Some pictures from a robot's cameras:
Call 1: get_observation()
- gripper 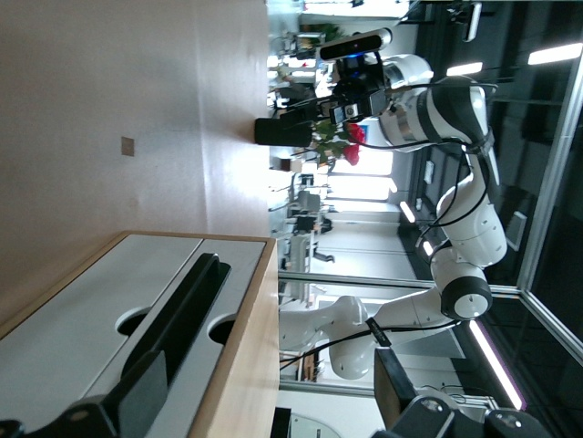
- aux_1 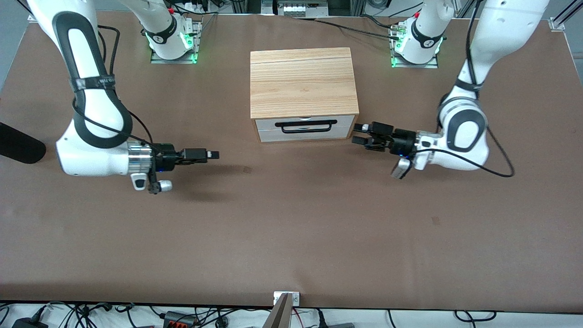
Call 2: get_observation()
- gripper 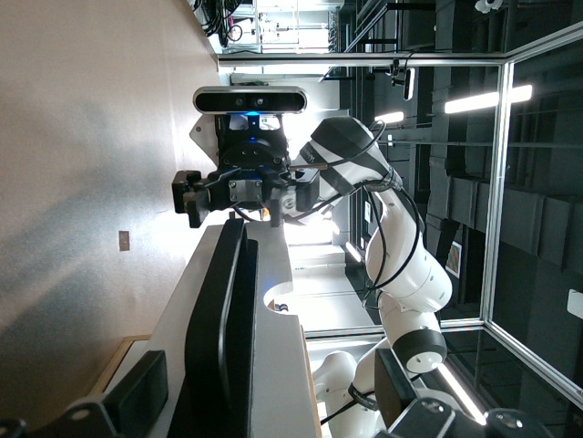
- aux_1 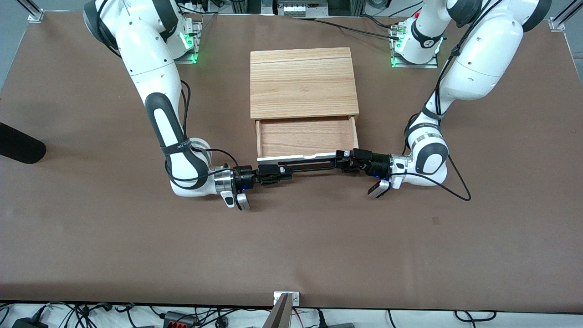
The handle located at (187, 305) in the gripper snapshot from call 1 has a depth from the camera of 32 cm.
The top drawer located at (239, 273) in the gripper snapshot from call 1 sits 38 cm from the camera.
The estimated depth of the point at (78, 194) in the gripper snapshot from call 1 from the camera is 38 cm.
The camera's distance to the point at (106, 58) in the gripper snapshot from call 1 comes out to 42 cm.
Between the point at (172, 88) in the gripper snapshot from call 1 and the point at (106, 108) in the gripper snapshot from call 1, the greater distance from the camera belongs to the point at (172, 88) in the gripper snapshot from call 1.
